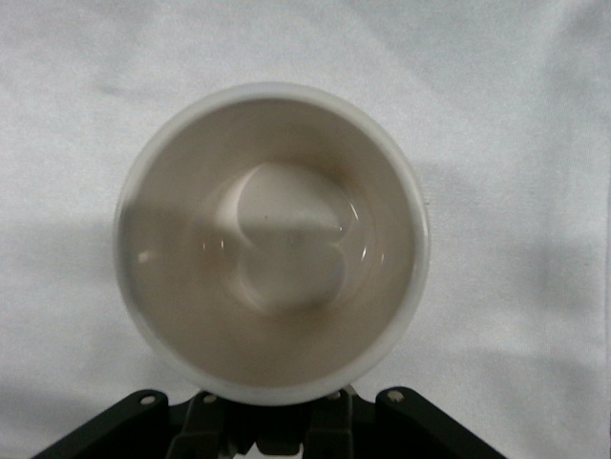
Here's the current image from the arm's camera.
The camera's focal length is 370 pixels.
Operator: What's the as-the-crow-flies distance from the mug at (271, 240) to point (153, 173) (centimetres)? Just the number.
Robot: 6.6
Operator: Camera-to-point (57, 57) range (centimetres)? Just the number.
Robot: 20.5
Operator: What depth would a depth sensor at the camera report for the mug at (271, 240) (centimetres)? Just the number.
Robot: 17.5
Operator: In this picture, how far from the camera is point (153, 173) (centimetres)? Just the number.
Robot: 12.5
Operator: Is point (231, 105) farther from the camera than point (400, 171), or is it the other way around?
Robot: point (400, 171)
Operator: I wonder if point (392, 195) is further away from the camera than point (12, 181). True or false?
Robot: false
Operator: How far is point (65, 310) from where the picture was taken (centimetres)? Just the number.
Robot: 20.1
